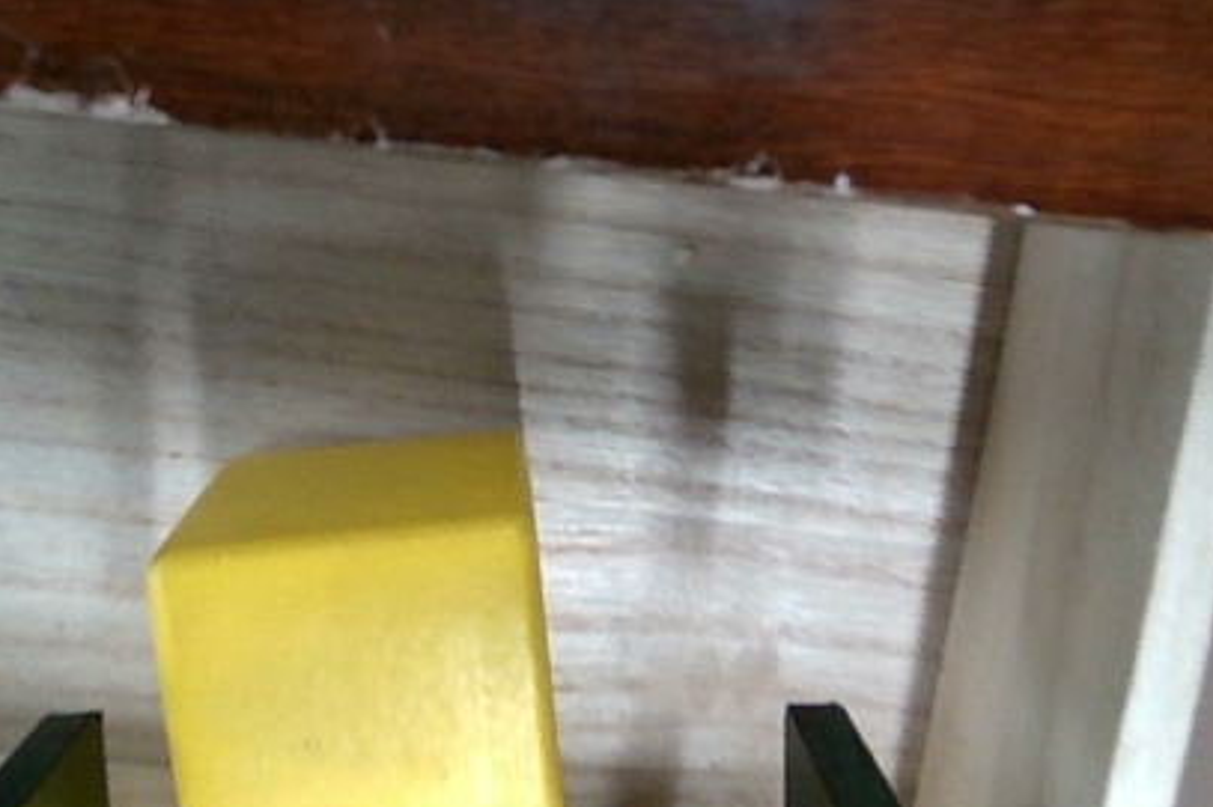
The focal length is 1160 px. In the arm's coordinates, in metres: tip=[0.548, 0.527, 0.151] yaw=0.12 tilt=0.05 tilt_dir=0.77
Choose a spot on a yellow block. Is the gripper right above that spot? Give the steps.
Yellow block: pixel (359, 677)
Spot straight below the gripper: (447, 727)
Gap right in the picture ≈ -0.010 m
Gap up in the picture ≈ 0.014 m
Picture right, in the arm's axes = (cos(yaw), sin(yaw)) = (cos(0.12), sin(0.12)) = (0.993, 0.120)
Picture up, in the arm's axes = (-sin(yaw), cos(yaw)) = (-0.120, 0.993)
Move = gap right * picture right + gap up * picture up = -0.010 * (0.993, 0.120) + 0.014 * (-0.120, 0.993) = (-0.012, 0.013) m
Target = tip + move = (0.548, 0.527) + (-0.012, 0.013) = (0.536, 0.540) m
Length of the move = sqrt((-0.012)^2 + 0.013^2) = 0.018 m
Lined up (within 0.02 m)? 0.018 < 0.02, so yes
